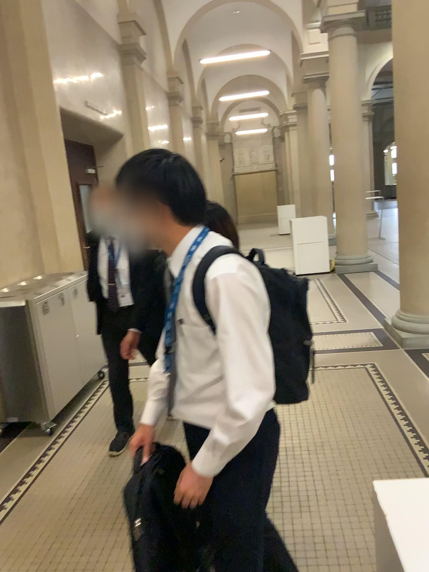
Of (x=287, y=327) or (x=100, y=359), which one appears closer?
(x=287, y=327)

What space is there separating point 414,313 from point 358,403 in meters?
1.54

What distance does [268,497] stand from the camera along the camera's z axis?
8.32 feet

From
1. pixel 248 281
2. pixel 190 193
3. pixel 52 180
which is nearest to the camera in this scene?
pixel 248 281

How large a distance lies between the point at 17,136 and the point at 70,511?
332 centimetres

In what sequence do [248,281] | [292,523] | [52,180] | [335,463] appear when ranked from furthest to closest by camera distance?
[52,180] → [335,463] → [292,523] → [248,281]

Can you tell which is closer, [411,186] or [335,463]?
[335,463]

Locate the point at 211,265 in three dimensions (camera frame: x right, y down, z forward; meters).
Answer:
(-0.01, -0.05, 1.22)

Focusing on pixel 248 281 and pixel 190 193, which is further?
pixel 190 193

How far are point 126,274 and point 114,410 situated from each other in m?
0.96

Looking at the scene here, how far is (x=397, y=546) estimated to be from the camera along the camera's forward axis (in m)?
0.77

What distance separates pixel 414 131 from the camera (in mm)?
4249

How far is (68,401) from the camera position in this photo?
3939mm

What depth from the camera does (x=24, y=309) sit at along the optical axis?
11.2ft

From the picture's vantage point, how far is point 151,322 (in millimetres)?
3184

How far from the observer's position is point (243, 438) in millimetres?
1233

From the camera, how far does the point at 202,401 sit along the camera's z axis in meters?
1.39

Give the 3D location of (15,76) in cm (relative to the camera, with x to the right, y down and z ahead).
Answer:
(-180, -190, 444)

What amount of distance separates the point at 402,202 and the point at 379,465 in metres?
2.59

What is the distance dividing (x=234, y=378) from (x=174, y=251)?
40cm

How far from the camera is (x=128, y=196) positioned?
1.34m

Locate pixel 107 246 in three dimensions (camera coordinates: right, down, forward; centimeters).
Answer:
(-68, -25, 313)

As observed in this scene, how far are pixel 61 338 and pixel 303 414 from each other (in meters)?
1.87
